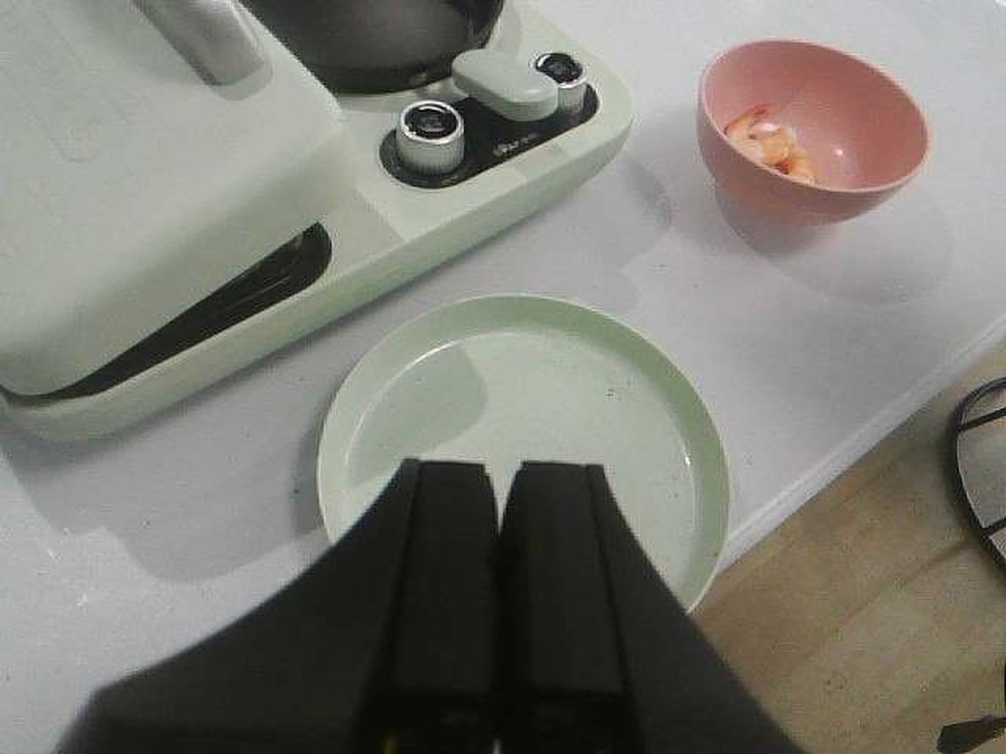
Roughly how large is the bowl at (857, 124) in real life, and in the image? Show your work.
Real size: about 13.4 cm
Edges: (698, 131), (928, 131)
Size in the image = 928 - 698 = 230 px
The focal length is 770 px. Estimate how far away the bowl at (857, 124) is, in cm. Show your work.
Depth = focal length * real size / size in the image = 770 * 13.4 / 230 = 44.9 cm
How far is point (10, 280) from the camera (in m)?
0.273
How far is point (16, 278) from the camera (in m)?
0.274
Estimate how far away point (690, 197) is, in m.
0.486
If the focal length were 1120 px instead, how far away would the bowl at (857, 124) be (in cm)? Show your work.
Depth = focal length * real size / size in the image = 1120 * 13.4 / 230 = 65.3 cm
